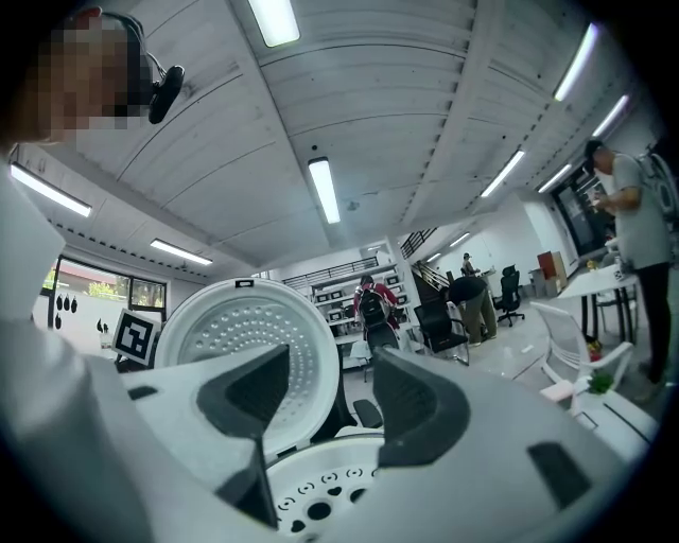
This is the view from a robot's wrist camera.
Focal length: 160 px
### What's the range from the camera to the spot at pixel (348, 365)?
I'd estimate 100.9 inches.

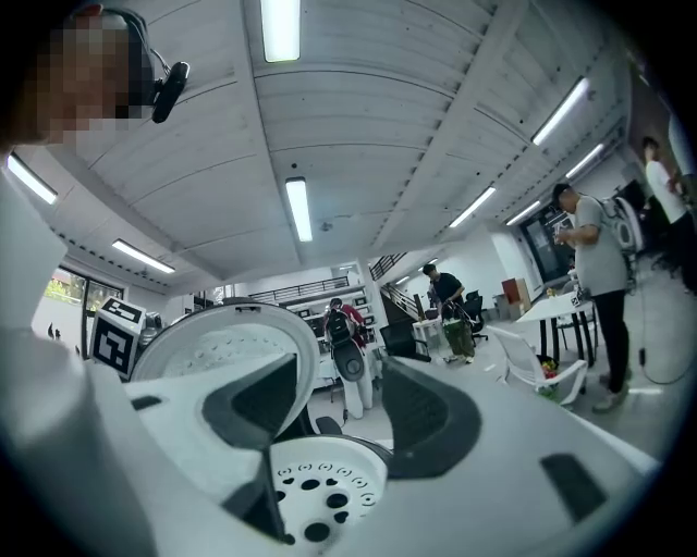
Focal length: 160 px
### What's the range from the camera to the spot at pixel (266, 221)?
I'd estimate 88.4 inches.

